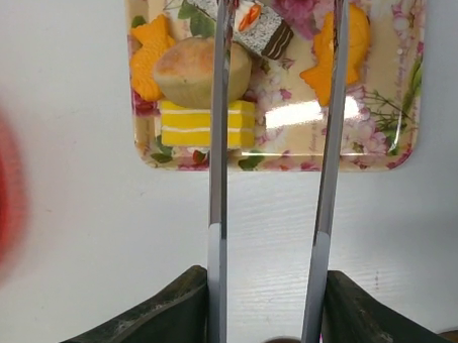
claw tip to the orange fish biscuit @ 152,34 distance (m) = 0.23
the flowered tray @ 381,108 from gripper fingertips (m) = 0.17
